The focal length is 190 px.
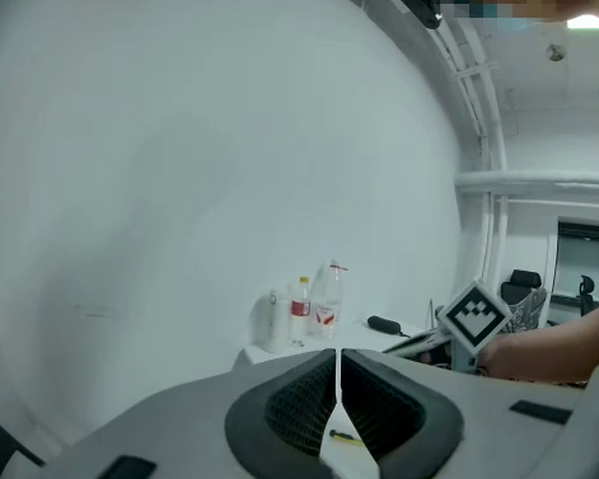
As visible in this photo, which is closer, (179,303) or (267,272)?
(179,303)

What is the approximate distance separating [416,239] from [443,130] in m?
1.27

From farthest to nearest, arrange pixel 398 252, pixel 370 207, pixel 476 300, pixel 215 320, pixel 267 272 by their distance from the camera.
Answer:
pixel 398 252 > pixel 370 207 > pixel 267 272 > pixel 215 320 > pixel 476 300

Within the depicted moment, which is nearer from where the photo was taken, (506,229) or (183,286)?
(183,286)

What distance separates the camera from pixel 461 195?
177.8 cm

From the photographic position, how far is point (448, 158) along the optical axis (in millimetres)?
1500

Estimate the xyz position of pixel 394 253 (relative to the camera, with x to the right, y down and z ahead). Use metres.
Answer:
(0.549, 0.077, 1.014)

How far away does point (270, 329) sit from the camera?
1.833 ft

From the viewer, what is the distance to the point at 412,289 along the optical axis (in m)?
1.18

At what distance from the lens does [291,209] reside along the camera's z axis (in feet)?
2.15

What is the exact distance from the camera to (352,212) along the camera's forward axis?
0.81 meters

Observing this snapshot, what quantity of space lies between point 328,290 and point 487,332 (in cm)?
56.4

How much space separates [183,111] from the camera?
45.9 cm

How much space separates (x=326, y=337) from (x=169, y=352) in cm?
52.5

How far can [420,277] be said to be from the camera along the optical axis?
1.23 m

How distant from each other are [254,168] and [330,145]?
1.085ft

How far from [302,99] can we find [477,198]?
244.7 cm

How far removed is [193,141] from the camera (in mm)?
483

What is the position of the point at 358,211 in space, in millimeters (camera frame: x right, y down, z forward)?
(259, -129, 830)

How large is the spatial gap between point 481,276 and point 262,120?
2.39m

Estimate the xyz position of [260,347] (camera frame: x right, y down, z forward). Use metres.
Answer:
(-0.140, 0.352, 0.582)

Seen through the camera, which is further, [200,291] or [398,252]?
[398,252]

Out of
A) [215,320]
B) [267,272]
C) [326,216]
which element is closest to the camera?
[215,320]
